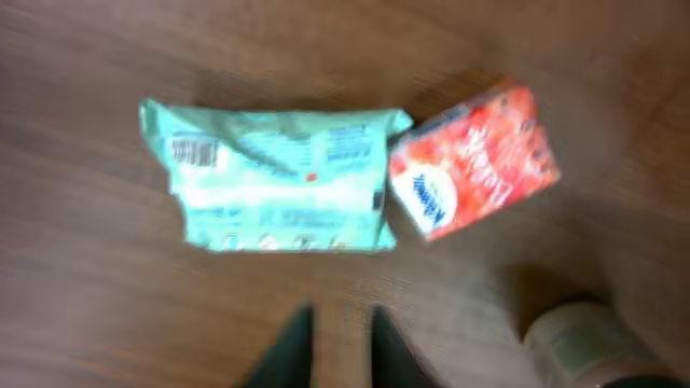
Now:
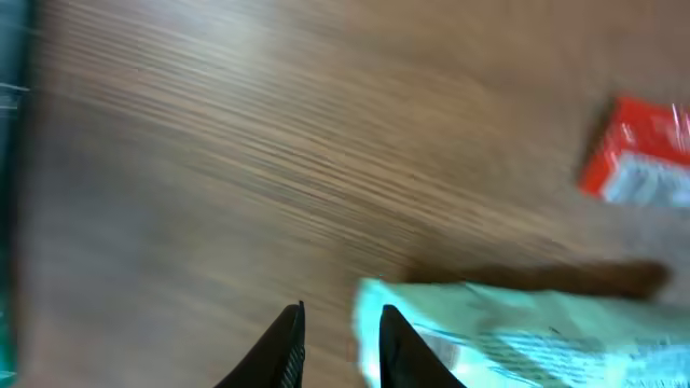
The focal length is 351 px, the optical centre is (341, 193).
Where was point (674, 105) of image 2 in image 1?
out of view
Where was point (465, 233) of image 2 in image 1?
[231, 74]
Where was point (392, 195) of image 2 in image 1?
[169, 44]
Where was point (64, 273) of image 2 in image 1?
out of view
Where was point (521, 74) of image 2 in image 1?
out of view
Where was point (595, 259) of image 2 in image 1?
[325, 88]
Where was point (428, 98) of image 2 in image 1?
out of view
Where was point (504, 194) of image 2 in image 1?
[253, 38]
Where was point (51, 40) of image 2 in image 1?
out of view
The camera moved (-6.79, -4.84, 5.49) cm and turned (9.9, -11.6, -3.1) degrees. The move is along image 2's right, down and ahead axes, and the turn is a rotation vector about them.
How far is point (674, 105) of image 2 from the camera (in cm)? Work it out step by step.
In image 1: out of view, so can't triangulate
Estimated depth ≈ 11.9 cm
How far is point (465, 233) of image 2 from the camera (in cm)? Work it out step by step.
In image 1: (231, 74)
Lens distortion: small
Without the rotation = (231, 74) rotated by (-9.9, 11.6, 3.1) degrees = (313, 138)
Shift in x = 313 − 465 = -152 px
Pixels from centre = 313 − 341 = -28 px
Depth = (focal length × move right − pixels from centre × move ahead) / shift = (351 × (-6.79) − (-28) × 5.49) / (-152) = (-2383.29 − (-153.72)) / (-152) = -2229.57 / (-152) = 14.7 cm
